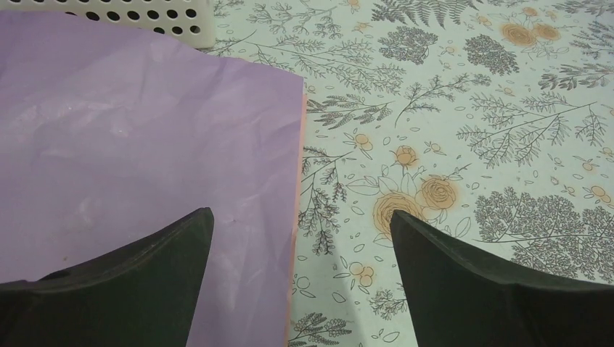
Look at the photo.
How long would a straight line from the surface at <335, 106> to the surface at <398, 130> be (centimetres)?
Around 5.7 cm.

How far from the camera would you say the surface at <563, 63> is (centimetres)?
Around 33.6 cm.

Depth check: which is nearer the camera, the surface at <467, 217> or the surface at <398, 130>?
The surface at <467, 217>.

How far from the camera would you say the surface at <128, 126> is (centimetres)?
Around 22.6 cm.

Determine whether the surface at <335, 106> is positioned at a distance of less than 20 cm from the camera.
Nope.

Please report the distance between the lens and the surface at <454, 185>. (Unit: centimetres)
Around 24.4 cm.

i need the depth for the surface at <496, 194>
(Unit: centimetres)
Around 24.3 cm.

